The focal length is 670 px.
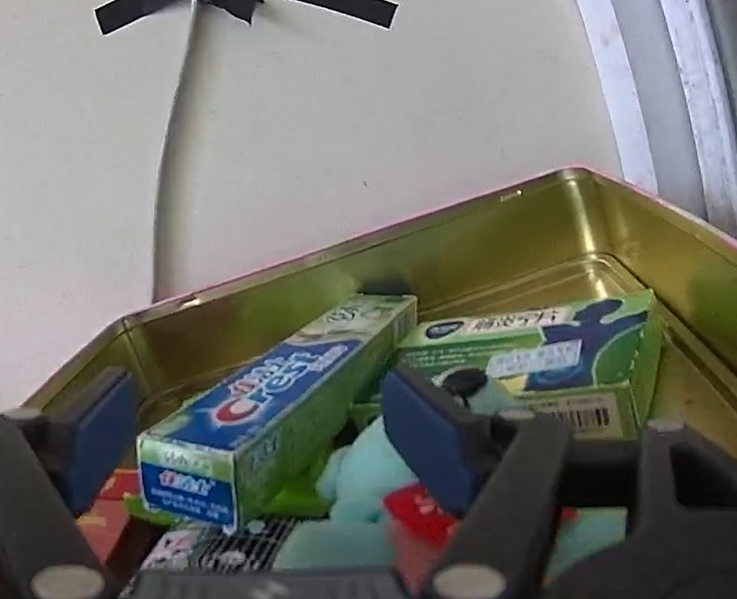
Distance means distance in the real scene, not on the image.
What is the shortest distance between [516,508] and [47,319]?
0.420 meters

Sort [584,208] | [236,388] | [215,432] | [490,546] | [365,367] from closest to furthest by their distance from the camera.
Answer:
[490,546] < [215,432] < [236,388] < [365,367] < [584,208]

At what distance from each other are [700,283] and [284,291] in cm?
24.2

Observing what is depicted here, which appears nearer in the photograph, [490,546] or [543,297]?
[490,546]

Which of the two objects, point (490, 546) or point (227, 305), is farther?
point (227, 305)

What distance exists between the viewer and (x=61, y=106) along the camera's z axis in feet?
1.279

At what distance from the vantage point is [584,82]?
1.598 feet

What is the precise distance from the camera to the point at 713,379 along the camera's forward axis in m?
0.245

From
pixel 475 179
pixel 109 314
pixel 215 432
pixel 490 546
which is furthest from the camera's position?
pixel 475 179

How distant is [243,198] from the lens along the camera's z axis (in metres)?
0.439

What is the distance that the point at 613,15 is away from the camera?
438 mm

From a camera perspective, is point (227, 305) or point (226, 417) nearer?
point (226, 417)

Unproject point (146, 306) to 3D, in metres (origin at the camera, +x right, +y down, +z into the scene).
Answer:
(-0.148, 0.006, 0.439)

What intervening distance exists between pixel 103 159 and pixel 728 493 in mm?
411

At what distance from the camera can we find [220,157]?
16.83 inches

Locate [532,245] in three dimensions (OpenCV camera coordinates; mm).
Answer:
(98, -30, 395)

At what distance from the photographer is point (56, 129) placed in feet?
1.290

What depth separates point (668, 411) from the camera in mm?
250

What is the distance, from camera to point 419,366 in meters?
0.304

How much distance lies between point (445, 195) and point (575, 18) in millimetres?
174

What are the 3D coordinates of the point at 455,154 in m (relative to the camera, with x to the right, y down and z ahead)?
(0.063, -0.101, 0.472)

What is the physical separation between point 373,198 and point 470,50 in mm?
127

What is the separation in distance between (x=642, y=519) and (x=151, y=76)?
40.7 cm
